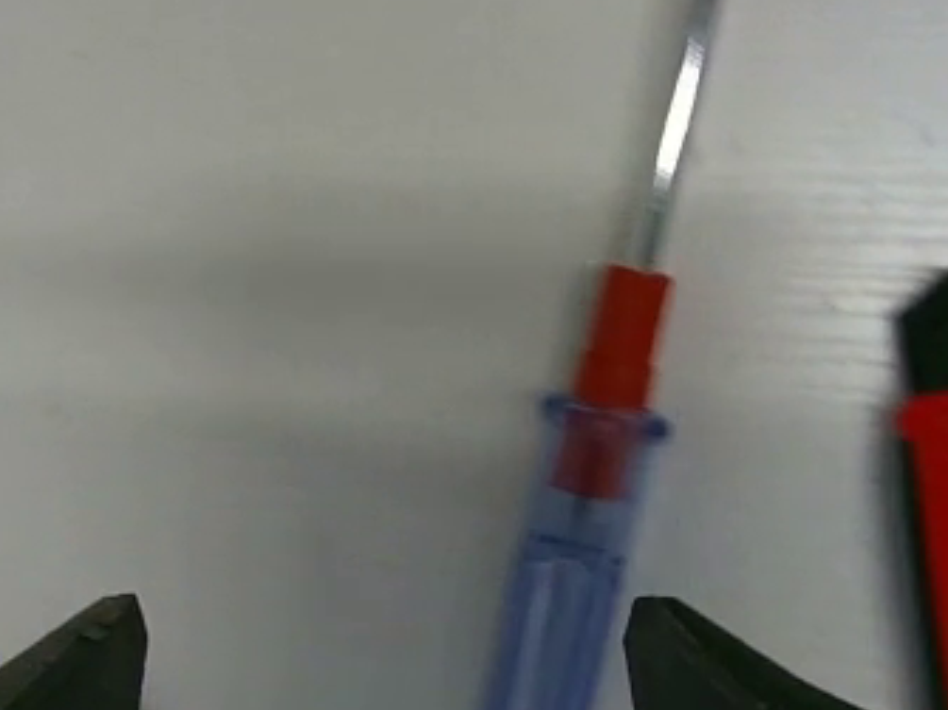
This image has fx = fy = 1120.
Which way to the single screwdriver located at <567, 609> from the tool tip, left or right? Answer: right
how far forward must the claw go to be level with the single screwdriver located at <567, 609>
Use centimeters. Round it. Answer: 3 cm
